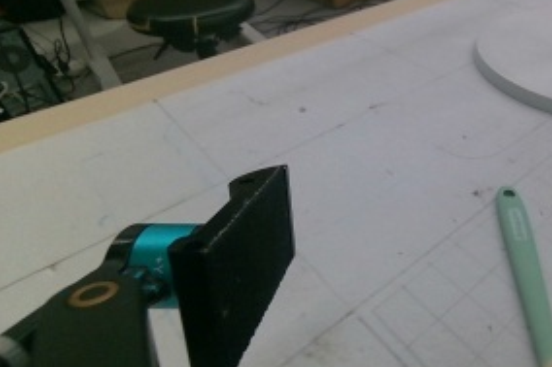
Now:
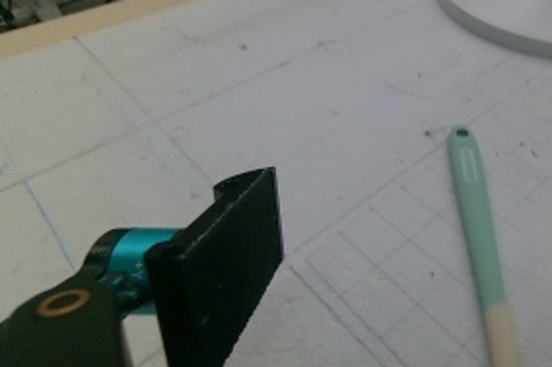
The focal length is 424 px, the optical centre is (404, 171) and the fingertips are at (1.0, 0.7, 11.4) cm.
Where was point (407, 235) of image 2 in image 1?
[464, 290]
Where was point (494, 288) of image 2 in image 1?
[549, 343]
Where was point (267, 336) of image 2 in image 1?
out of view
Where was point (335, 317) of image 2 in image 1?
[404, 366]
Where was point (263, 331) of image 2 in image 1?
out of view
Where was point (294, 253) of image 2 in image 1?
[362, 304]
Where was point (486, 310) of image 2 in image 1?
[543, 364]
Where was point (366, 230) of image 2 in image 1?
[426, 284]
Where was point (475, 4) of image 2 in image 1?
[511, 70]
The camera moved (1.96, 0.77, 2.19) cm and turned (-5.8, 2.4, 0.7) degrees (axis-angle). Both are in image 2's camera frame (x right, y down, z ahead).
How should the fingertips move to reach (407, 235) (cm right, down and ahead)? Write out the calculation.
In image 1: (464, 290)
Lens distortion: small
Without the rotation = (464, 290) rotated by (5.8, -2.4, -0.7) degrees = (446, 244)
Parallax in x = 446 − 407 = 39 px
Pixels from centre = 446 − 404 = 42 px
Depth = (focal length × move right − pixels from centre × move ahead) / parallax = (424 × 1.96 − 42 × 2.19) / 39 = (831.04 − 91.98) / 39 = 739.06 / 39 = 19.0 cm
Right of the camera = (x − centre x) × depth / focal length = (407 − 404) × 19.0 / 424 = 0.1 cm
Down from the camera = (y − centre y) × depth / focal length = (235 − 171) × 19.0 / 424 = 2.9 cm
Offset = (right, down, depth) − fingertips = (0.1, 2.9, 19.0) − (1.0, 0.7, 11.4) = (-0.9, 2.2, 7.6) cm
Would closing now pinch that exact spot? no
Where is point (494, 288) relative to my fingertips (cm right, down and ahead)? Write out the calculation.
In image 1: (549, 343)
Lens distortion: small
Without the rotation = (549, 343) rotated by (5.8, -2.4, -0.7) degrees = (527, 291)
Parallax in x = 527 − 494 = 33 px
Pixels from centre = 527 − 404 = 123 px
Depth = (focal length × move right − pixels from centre × move ahead) / parallax = (424 × 1.96 − 123 × 2.19) / 33 = (831.04 − 269.37) / 33 = 561.67 / 33 = 17.0 cm
Right of the camera = (x − centre x) × depth / focal length = (494 − 404) × 17.0 / 424 = 3.6 cm
Down from the camera = (y − centre y) × depth / focal length = (288 − 171) × 17.0 / 424 = 4.7 cm
Offset = (right, down, depth) − fingertips = (3.6, 4.7, 17.0) − (1.0, 0.7, 11.4) = (2.6, 4.0, 5.6) cm
Would closing now pinch that exact spot? no
